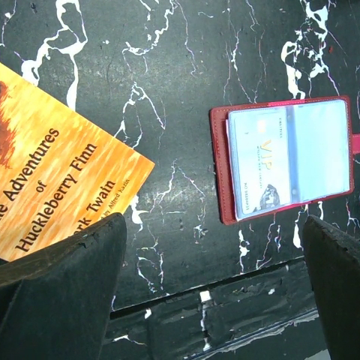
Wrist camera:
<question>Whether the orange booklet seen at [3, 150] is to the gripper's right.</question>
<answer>no</answer>
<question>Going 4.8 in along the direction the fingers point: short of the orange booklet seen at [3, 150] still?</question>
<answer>no</answer>
